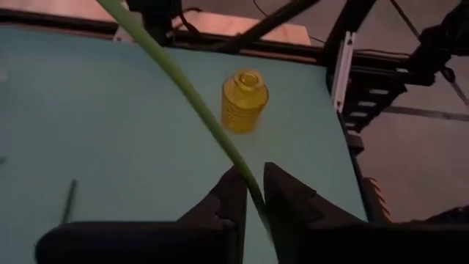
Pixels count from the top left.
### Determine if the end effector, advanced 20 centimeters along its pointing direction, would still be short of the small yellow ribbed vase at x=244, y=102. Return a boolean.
true

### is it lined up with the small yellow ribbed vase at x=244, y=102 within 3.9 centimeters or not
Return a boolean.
true

